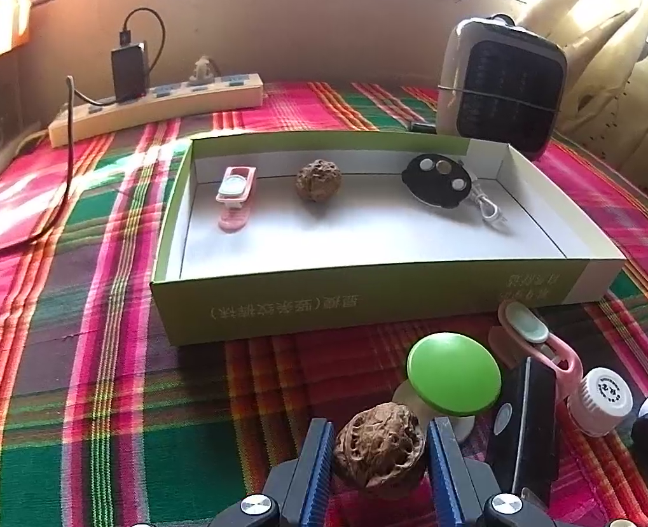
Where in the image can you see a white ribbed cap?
(605,400)

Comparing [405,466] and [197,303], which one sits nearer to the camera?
[405,466]

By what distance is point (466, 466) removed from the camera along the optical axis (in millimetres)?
83

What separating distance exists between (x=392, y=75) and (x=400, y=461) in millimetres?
609

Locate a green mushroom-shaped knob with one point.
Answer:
[453, 373]

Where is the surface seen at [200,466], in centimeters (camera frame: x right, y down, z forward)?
(-4.6, 6.9, 12.1)

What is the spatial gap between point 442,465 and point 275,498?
0.138 feet

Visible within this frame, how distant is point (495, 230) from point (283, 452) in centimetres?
19.6

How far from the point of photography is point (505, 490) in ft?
0.306

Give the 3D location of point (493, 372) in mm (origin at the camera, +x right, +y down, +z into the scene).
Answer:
(57, 36, 121)

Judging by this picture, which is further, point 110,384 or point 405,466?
point 110,384

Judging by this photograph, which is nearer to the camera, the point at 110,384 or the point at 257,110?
the point at 110,384

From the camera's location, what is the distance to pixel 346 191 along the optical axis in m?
0.262

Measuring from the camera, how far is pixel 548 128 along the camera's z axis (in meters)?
0.315

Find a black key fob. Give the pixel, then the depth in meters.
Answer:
(437, 181), 0.255 meters

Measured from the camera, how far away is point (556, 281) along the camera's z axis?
17.5 centimetres

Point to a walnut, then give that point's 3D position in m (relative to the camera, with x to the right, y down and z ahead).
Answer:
(379, 454), at (0.014, 0.051, 0.096)

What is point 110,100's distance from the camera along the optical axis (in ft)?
1.292

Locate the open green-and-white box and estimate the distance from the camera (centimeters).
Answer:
(379, 292), 15.8 centimeters

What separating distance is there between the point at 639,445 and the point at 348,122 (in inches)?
14.62

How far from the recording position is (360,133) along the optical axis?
0.865 ft

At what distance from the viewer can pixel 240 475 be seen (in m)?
0.120

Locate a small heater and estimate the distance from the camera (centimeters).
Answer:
(500,82), 29.7 centimeters
